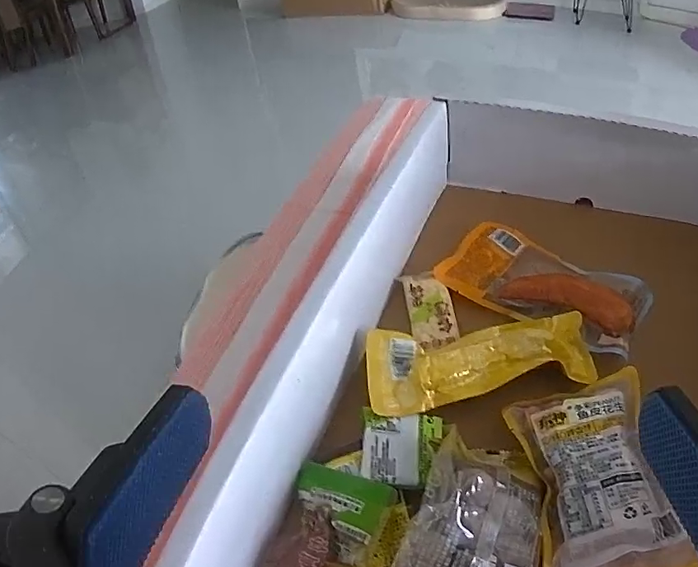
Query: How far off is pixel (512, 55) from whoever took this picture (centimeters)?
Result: 196.7 cm
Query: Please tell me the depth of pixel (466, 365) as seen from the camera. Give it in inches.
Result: 12.8 in
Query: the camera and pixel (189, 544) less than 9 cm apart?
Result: nope
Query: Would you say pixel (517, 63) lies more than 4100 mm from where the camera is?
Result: nope
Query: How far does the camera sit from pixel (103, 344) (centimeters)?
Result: 126.5 cm
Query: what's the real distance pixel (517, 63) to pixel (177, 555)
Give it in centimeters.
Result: 214.9 cm
